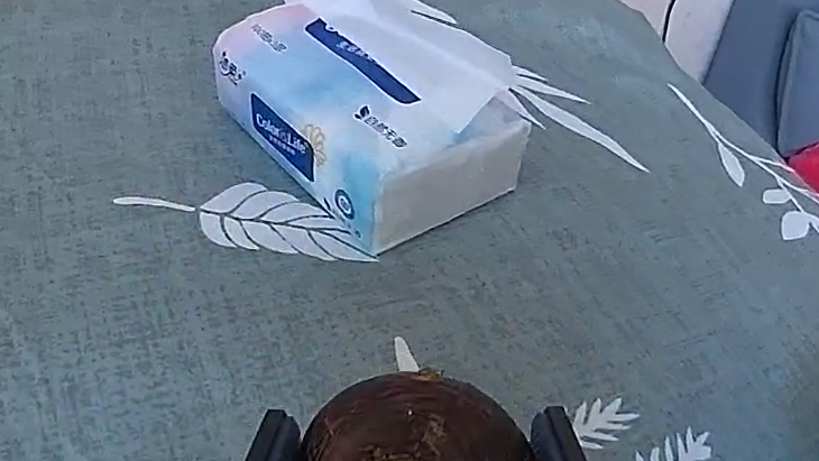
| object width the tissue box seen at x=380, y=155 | 7.8 cm. |
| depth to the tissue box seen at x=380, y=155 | 25.6 cm. |
